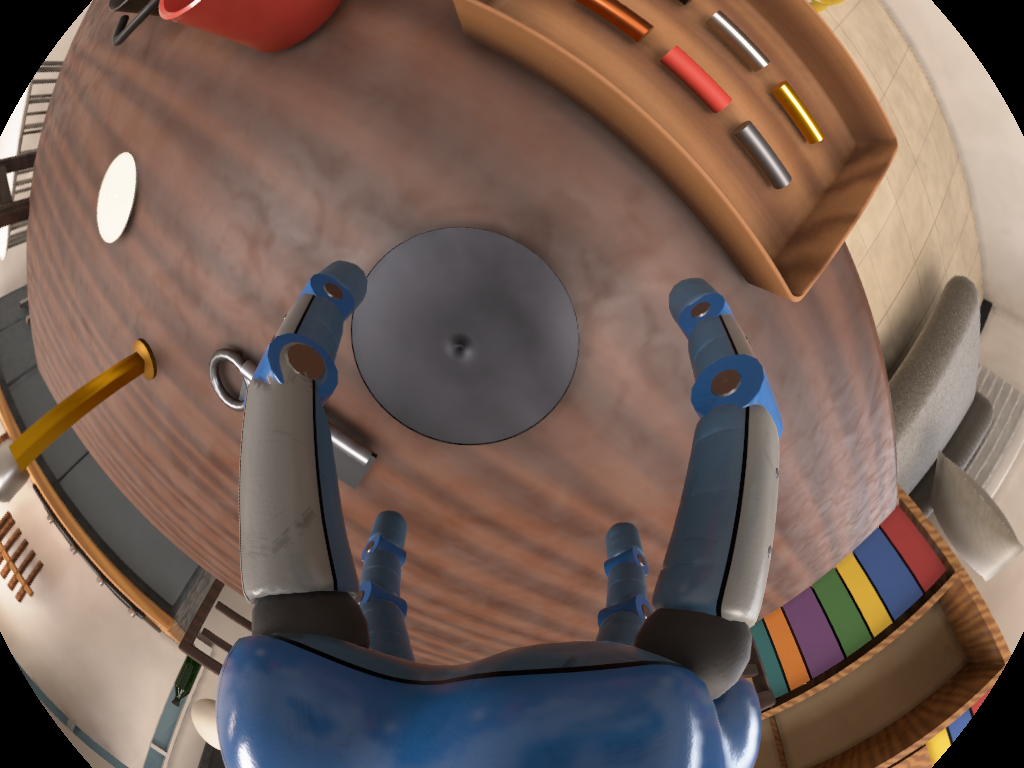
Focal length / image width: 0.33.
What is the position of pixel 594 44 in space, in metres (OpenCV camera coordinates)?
(0.042, -0.173, 0.110)

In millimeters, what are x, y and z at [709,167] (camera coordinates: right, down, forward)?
(106, -116, 137)

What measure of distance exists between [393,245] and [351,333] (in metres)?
0.06

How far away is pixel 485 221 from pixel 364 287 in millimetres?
83

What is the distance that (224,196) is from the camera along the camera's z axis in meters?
0.14

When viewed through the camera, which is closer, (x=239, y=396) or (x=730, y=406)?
(x=730, y=406)

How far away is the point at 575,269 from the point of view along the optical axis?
17.1 centimetres

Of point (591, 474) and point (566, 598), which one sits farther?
point (566, 598)

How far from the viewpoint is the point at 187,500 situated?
293 mm

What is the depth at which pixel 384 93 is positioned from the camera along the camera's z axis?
0.414 ft

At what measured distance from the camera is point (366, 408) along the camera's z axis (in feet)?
0.70

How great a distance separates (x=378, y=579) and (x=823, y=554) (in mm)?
591

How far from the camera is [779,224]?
146mm

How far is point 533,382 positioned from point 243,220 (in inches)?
8.42

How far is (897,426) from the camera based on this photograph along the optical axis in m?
0.69

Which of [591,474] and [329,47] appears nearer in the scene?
[329,47]

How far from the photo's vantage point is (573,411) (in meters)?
0.21

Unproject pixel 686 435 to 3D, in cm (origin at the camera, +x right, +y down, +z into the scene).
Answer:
(12.2, 3.6, 21.6)

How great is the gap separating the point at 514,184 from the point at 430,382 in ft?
0.38

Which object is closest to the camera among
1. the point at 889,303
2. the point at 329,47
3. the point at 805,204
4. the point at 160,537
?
the point at 329,47

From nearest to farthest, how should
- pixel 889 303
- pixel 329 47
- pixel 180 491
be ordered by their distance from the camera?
pixel 329 47 → pixel 180 491 → pixel 889 303

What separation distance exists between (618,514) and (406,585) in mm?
238

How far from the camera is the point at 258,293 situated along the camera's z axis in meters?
0.18
